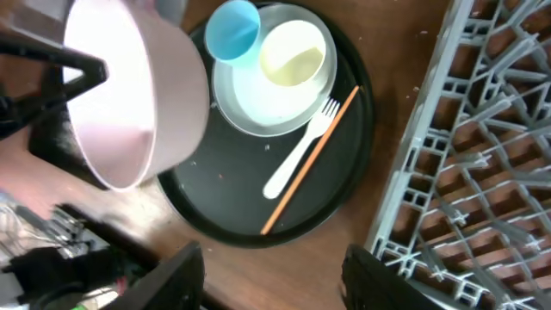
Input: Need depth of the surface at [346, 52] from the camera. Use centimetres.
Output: 36.5 centimetres
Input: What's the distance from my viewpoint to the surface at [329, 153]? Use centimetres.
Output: 37.6 centimetres
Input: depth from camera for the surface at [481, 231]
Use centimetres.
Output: 29.6 centimetres
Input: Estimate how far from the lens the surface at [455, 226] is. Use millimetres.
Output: 309 millimetres
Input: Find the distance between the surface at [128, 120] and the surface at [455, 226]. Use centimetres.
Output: 36.1 centimetres
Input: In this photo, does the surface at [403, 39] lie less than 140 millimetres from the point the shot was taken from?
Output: nope
